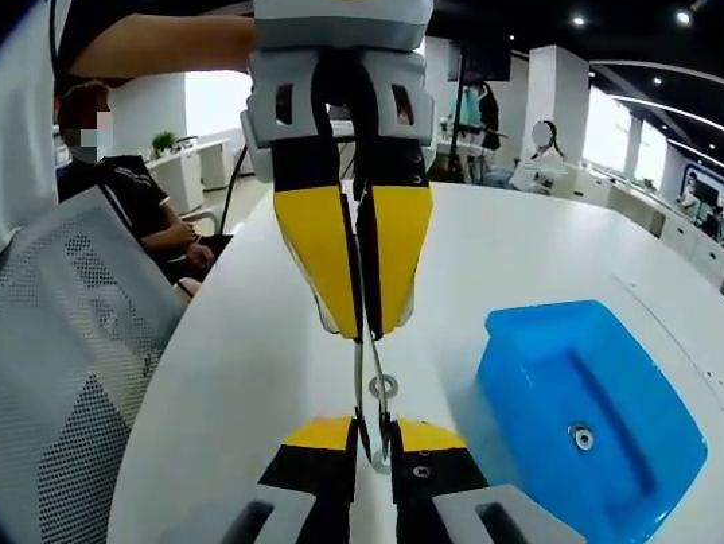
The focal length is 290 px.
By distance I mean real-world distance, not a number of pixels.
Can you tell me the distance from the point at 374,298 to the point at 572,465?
0.379ft

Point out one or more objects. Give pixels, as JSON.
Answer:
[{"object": "mesh chair", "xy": [65, 407]}]

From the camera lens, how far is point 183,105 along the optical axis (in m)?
3.234

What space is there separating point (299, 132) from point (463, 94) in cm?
192.2

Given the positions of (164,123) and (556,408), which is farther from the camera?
(164,123)

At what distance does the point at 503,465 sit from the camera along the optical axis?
0.122 metres

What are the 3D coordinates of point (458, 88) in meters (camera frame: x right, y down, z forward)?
(0.589, -1.189, 1.466)

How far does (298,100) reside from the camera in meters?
0.095

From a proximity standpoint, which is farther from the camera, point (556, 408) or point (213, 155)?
point (213, 155)

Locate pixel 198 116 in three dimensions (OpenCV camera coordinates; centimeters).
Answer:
(-257.5, -246.8, 342.5)

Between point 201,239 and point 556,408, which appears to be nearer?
point 556,408

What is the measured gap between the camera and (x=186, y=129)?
11.321 feet

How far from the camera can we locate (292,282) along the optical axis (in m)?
0.291

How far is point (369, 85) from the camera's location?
0.339ft

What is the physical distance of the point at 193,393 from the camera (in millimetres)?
164

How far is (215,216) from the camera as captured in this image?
955 mm

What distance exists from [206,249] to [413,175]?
86.5 cm

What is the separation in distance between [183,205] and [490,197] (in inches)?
125.06
